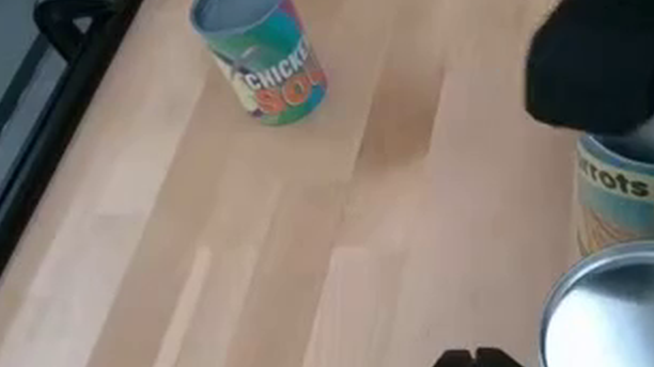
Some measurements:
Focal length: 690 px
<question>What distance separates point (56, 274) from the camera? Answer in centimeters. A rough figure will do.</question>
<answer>around 49 cm</answer>
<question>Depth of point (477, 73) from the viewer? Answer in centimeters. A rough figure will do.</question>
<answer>around 48 cm</answer>
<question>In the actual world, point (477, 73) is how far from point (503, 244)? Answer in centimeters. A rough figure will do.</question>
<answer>around 14 cm</answer>
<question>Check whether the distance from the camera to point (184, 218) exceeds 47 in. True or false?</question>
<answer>false</answer>
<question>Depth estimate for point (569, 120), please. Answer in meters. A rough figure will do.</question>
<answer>around 0.19 m</answer>
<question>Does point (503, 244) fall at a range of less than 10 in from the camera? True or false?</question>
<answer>false</answer>
